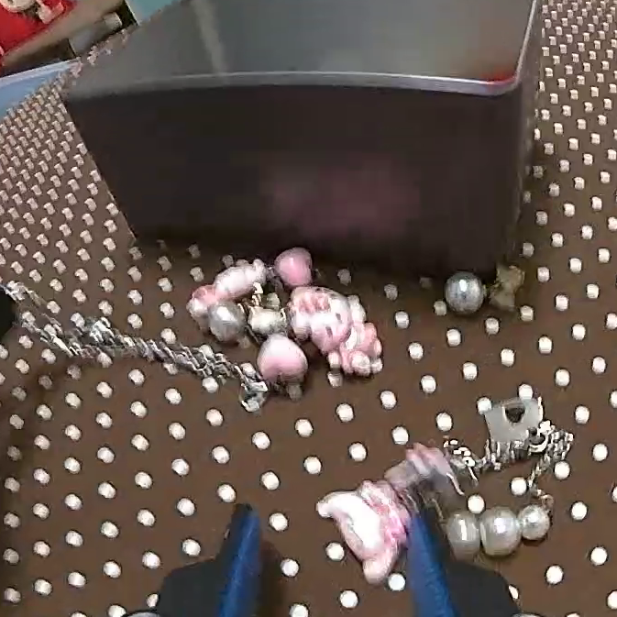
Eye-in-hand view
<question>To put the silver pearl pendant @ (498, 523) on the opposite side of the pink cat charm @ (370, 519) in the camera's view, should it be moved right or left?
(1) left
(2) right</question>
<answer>(1)</answer>
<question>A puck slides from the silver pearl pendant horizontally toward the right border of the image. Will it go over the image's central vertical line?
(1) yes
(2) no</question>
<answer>(2)</answer>
